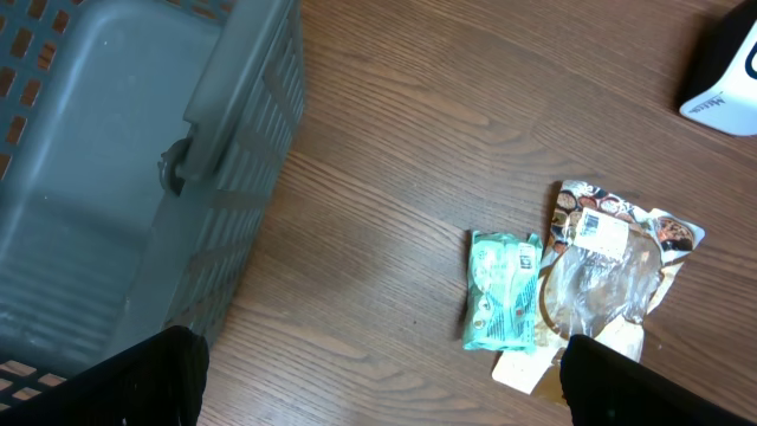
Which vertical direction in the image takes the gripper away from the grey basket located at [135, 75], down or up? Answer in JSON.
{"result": "down"}
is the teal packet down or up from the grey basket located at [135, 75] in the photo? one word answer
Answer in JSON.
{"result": "down"}
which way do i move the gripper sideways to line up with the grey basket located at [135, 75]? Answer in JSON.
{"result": "left"}
